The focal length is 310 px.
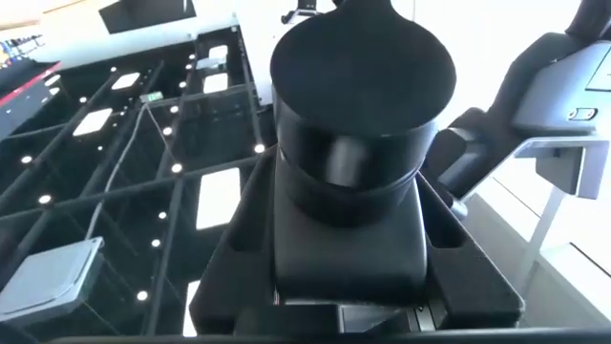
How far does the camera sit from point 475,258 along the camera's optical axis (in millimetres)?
78

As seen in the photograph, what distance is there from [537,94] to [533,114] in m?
0.020

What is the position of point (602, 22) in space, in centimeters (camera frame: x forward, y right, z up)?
(26.5, 25.6, 12.8)

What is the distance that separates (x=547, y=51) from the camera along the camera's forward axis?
28.5cm

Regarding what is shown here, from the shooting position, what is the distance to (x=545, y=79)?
0.288m

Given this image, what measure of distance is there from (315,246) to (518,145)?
1.002 feet

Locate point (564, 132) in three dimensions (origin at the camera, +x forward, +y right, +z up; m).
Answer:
(0.319, 0.269, 0.040)

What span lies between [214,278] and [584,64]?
36.9 cm

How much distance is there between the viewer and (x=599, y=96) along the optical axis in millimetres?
305

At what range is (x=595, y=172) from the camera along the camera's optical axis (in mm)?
345

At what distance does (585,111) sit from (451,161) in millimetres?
144

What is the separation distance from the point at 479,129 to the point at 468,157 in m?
0.037

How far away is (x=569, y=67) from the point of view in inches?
11.14

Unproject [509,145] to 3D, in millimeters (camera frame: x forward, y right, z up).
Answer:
(305, 202, 25)

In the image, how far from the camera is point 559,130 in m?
0.316

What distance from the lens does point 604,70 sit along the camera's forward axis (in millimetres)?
288

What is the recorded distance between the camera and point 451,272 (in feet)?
0.244
